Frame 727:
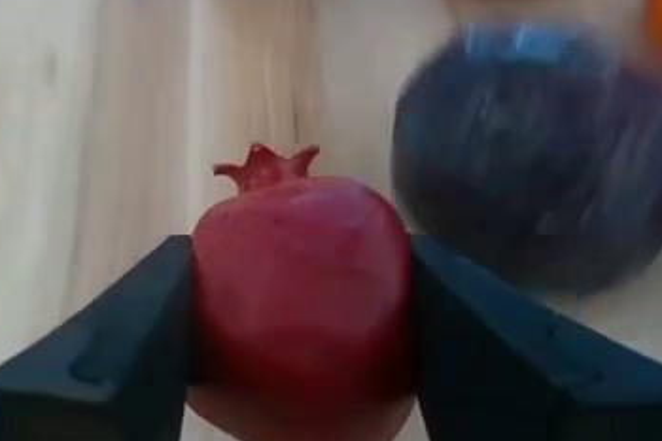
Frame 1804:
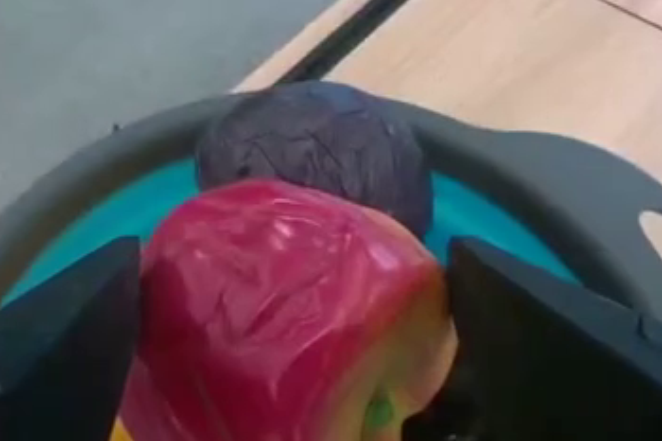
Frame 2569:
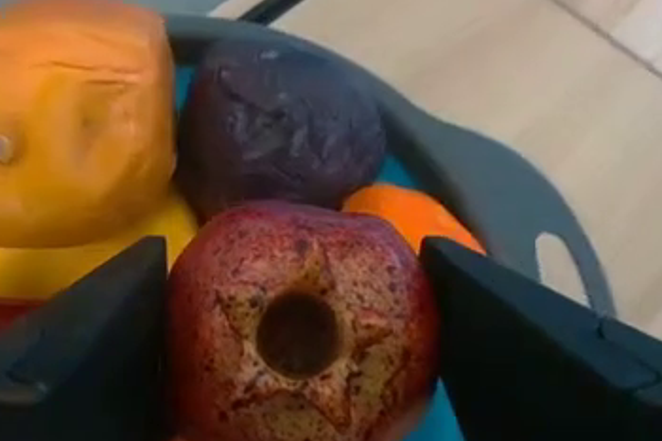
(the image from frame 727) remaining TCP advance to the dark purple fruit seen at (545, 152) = 17 millimetres
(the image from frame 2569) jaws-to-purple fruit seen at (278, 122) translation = left 3 millimetres, up 11 millimetres, forward 51 millimetres
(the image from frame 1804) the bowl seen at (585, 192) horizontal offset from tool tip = right 82 millimetres
